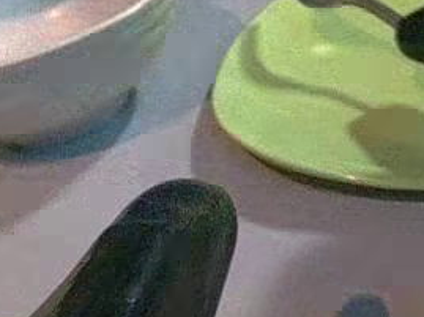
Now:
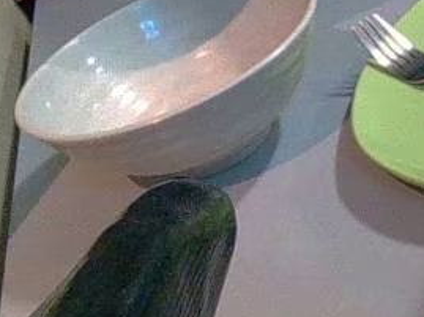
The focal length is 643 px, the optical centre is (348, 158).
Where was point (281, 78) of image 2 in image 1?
[137, 40]
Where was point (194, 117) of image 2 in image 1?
[29, 72]
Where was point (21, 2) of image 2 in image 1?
out of view
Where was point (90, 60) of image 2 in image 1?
out of view
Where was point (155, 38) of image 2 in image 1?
out of view
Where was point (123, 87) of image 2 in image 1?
out of view
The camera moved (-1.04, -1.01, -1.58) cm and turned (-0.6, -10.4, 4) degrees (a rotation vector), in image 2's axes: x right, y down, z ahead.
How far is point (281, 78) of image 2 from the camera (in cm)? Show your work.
Same point in image 1: (137, 40)
Lens distortion: small
Corrected for the turn = (137, 40) rotated by (0.6, 10.4, -4) degrees = (252, 49)
Shift in x = 252 − 281 = -29 px
Pixels from centre = 252 − 348 = -96 px
Depth = (focal length × move right − pixels from centre × move ahead) ÷ shift = (643 × (-1.04) − (-96) × (-1.58)) ÷ (-29) = (-668.72 − 151.68) ÷ (-29) = -820.4 ÷ (-29) = 28.3 cm
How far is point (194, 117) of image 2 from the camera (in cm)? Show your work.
Same point in image 1: (29, 72)
Lens distortion: small
Corrected for the turn = (29, 72) rotated by (0.6, 10.4, -4) degrees = (158, 88)
Shift in x = 158 − 194 = -36 px
Pixels from centre = 158 − 348 = -190 px
Depth = (focal length × move right − pixels from centre × move ahead) ÷ shift = (643 × (-1.04) − (-190) × (-1.58)) ÷ (-36) = (-668.72 − 300.2) ÷ (-36) = -968.92 ÷ (-36) = 26.9 cm
